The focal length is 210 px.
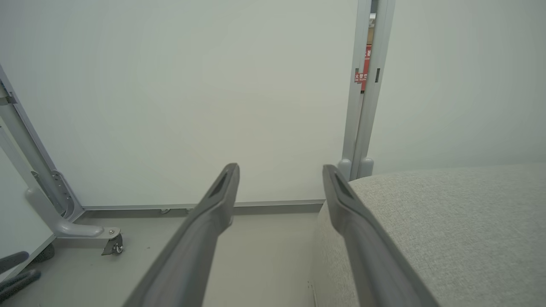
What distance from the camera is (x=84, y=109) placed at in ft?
1.94

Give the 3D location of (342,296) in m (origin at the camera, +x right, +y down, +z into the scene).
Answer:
(0.087, 0.161, 0.261)

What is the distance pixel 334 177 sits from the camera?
0.10 meters

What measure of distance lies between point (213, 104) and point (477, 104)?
743mm

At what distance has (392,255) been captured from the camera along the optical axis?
0.06 meters

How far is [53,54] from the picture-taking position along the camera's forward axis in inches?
20.28

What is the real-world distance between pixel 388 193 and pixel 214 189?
0.31 meters

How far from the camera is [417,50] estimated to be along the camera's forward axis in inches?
19.86

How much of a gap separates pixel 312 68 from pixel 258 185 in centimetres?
39.4

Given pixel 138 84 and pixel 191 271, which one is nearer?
pixel 191 271

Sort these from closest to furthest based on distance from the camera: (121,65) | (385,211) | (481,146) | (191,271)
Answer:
(191,271), (385,211), (121,65), (481,146)

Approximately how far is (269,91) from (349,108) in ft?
0.75

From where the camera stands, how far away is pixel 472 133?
0.60 metres

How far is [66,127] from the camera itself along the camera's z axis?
62.0 cm

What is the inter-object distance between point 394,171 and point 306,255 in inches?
15.48

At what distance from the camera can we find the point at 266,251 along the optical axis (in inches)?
26.36

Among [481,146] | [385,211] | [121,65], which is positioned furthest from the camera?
[481,146]

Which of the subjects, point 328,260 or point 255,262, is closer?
point 328,260

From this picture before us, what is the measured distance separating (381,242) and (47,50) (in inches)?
33.42

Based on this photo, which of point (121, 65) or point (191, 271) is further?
point (121, 65)

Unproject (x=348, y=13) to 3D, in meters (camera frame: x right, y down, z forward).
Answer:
(0.172, -0.362, 0.474)

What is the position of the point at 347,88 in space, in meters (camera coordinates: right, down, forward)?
(0.197, -0.217, 0.557)

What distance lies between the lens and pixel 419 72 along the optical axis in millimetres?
528
